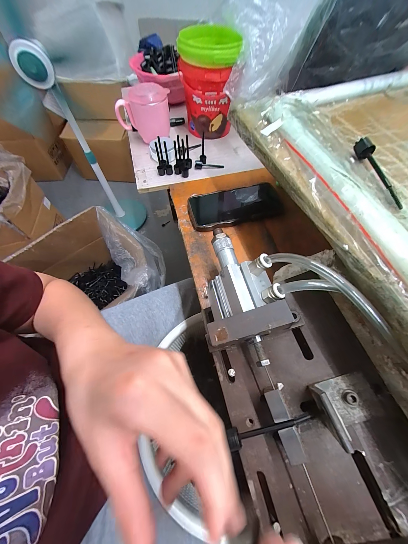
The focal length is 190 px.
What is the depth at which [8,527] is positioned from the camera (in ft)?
0.486

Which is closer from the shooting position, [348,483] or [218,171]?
[348,483]

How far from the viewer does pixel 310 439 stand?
17.2 centimetres

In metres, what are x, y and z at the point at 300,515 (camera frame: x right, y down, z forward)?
(0.079, 0.199, 0.157)

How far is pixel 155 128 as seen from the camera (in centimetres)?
49.8

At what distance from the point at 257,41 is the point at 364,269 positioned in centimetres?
44.4

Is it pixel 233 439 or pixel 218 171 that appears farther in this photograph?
pixel 218 171

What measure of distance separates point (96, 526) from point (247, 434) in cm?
27.9

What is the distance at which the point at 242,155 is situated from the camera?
43.5cm

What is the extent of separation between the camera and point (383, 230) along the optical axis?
0.143 m

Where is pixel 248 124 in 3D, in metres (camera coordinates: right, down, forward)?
(0.058, -0.191, 0.248)

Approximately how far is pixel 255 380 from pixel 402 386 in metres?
0.134

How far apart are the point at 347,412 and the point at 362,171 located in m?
0.229

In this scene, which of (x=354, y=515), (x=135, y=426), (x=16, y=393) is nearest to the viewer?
(x=135, y=426)

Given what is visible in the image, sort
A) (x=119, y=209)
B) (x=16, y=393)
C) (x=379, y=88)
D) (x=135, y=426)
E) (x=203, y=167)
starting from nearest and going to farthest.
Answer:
(x=135, y=426) < (x=16, y=393) < (x=379, y=88) < (x=203, y=167) < (x=119, y=209)

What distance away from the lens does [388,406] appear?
165mm

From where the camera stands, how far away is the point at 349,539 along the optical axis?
14.5 cm

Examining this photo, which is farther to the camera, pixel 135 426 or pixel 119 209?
pixel 119 209

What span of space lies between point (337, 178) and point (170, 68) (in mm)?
555

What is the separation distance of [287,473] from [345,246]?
0.664 feet

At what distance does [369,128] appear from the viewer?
0.235m

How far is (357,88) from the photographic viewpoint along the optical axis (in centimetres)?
26.0

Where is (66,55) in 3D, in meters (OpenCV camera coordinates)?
(-0.781, -1.237, 1.090)
